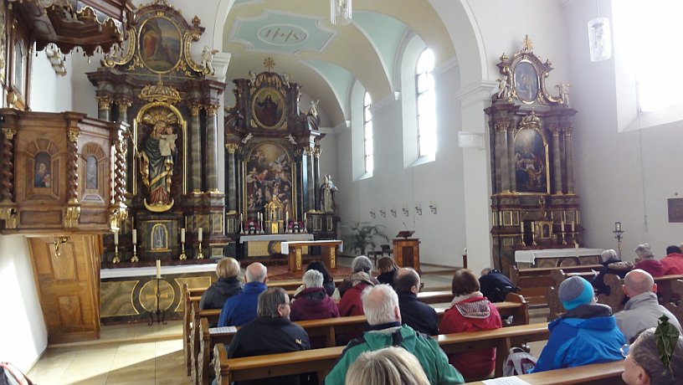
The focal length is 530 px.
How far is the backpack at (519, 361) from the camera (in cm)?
363.9
